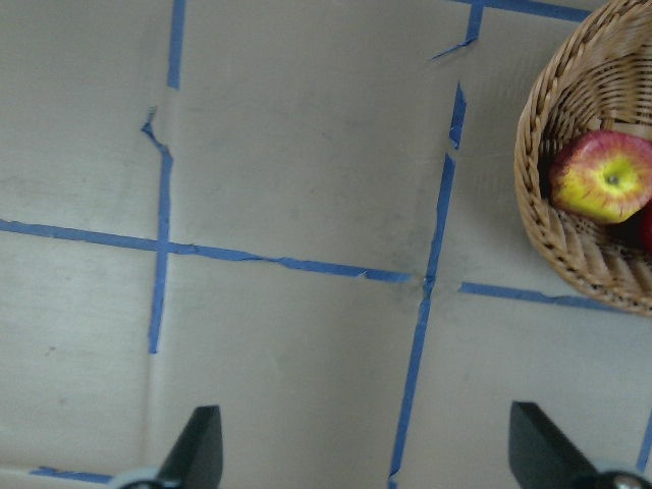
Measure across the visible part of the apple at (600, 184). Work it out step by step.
Real span ≈ 7.1 cm
Endpoints: (600, 129), (600, 222)
Span in the image = 222 - 129 = 93 px
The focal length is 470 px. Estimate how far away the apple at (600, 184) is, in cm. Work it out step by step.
Distance = focal length × real span / span in the image = 470 × 7.1 / 93 = 35.9 cm
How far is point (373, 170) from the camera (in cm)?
40.0
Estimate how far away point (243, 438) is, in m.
0.45
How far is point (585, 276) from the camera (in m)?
0.36
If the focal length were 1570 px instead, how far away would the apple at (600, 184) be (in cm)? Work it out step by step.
Distance = focal length × real span / span in the image = 1570 × 7.1 / 93 = 119.9 cm
